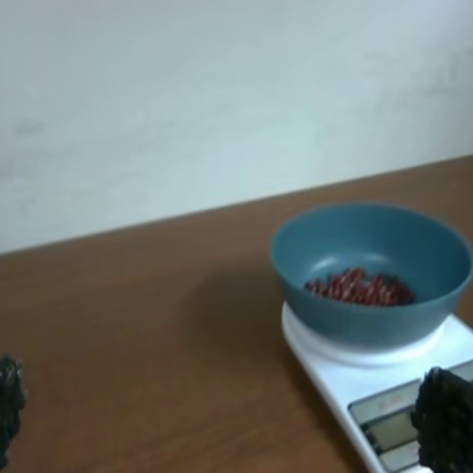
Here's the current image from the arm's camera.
TCP approach offset of the bowl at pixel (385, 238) - 321 mm.
the white scale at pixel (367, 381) forward separation from the jaw tips along the gripper's pointing direction - 186 mm.
left/right shift for the bowl - 162 mm right.
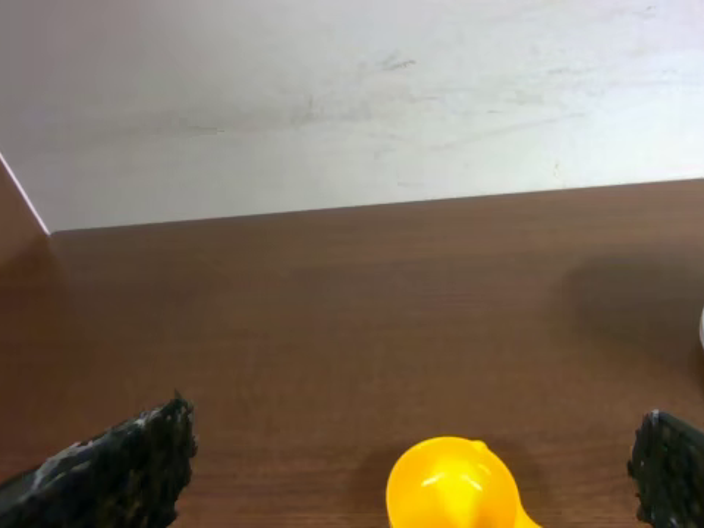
TCP approach offset of the yellow scoop - 103 mm.
left/right shift for the yellow scoop - 17 mm right.
